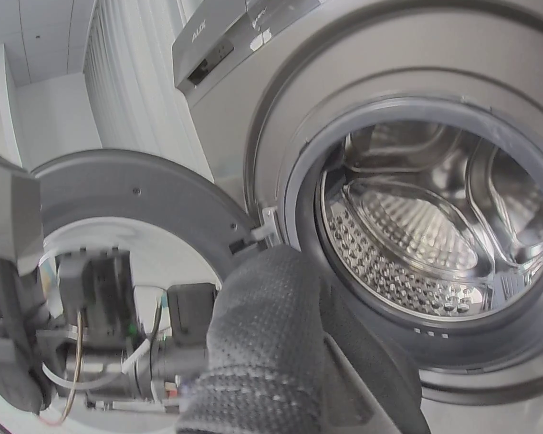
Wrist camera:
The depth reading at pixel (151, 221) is 293 millimeters.
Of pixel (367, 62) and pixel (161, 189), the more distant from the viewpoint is pixel (161, 189).
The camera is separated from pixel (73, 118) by 3238 millimeters.
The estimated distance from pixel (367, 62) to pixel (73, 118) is 4730 millimeters.
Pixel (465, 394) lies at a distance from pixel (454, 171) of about 361 millimeters.
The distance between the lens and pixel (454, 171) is 374 millimeters.
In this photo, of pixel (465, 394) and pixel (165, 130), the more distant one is pixel (165, 130).
